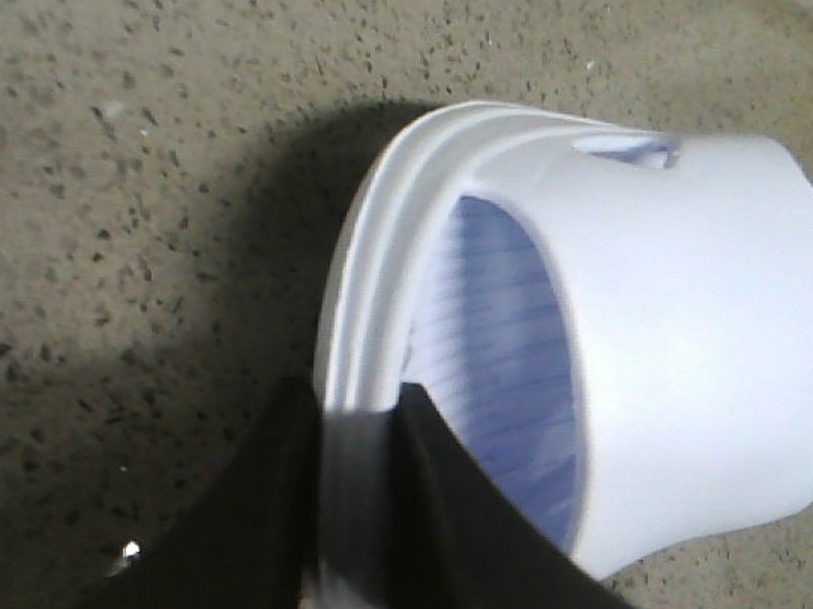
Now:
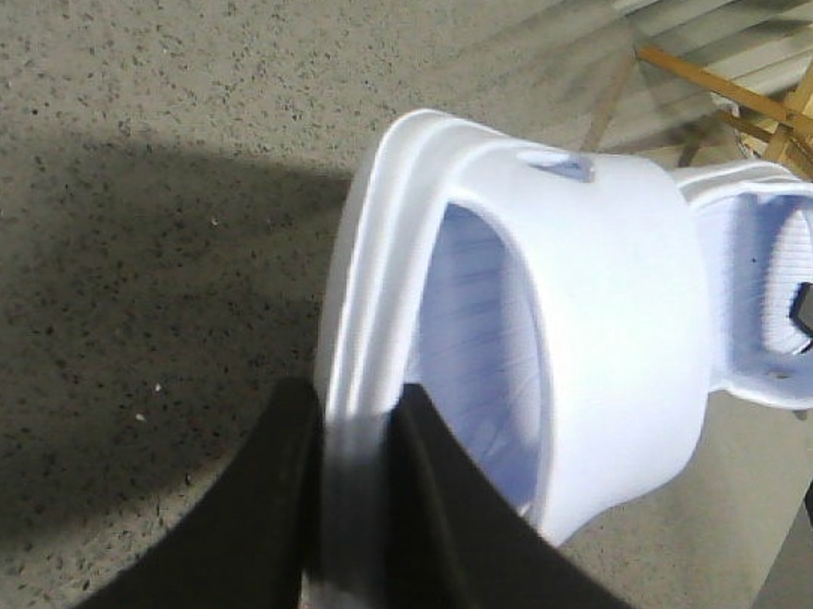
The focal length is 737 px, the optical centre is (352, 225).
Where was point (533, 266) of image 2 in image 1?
moved
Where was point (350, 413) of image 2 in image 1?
moved
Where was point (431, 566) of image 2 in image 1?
on the gripper
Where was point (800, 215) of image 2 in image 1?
out of view
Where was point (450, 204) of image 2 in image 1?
moved
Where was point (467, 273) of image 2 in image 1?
moved
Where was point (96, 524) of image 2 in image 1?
hidden
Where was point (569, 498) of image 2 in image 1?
moved
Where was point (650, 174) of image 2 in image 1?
moved
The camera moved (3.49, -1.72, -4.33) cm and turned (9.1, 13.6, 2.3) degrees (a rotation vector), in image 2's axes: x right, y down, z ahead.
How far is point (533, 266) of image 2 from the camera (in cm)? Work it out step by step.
In image 1: it moved, so can't triangulate
Depth by eye ≈ 13.9 cm
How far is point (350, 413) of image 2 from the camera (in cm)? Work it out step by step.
In image 1: it moved, so can't triangulate
Depth by eye ≈ 10.3 cm
